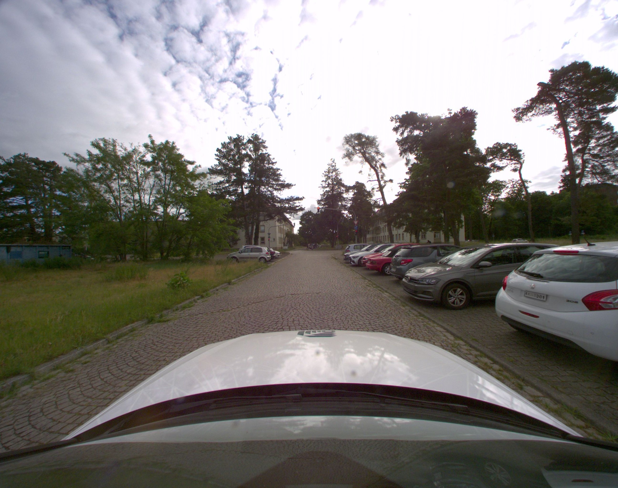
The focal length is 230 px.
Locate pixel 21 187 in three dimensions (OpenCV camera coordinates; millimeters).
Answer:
(-48776, -9034, 38671)

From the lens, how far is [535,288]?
3188mm

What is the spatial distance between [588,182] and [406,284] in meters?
59.8

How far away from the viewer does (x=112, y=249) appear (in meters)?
18.8

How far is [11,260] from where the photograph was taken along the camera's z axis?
1414cm

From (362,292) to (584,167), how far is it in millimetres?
58125

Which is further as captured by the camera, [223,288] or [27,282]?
[27,282]

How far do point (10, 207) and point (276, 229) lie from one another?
161ft

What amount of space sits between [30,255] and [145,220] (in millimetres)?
7245

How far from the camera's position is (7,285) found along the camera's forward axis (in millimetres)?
9924

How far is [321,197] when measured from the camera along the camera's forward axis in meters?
66.7

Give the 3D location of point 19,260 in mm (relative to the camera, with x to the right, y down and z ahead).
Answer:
(-18479, 1076, 14524)

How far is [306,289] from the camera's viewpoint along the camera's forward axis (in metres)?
7.81

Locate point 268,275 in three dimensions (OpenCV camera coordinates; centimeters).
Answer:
(-235, 170, 1219)

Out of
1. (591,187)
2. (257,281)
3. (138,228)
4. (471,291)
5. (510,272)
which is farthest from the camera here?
(591,187)

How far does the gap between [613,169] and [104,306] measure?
67.8m

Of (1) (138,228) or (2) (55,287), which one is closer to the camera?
(2) (55,287)

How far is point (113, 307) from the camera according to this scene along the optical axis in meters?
5.25

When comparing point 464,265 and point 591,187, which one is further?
point 591,187

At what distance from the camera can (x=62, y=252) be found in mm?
17203

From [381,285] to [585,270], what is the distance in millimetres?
5684

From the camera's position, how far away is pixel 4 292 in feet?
27.8

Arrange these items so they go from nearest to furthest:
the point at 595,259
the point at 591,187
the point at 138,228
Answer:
the point at 595,259
the point at 138,228
the point at 591,187
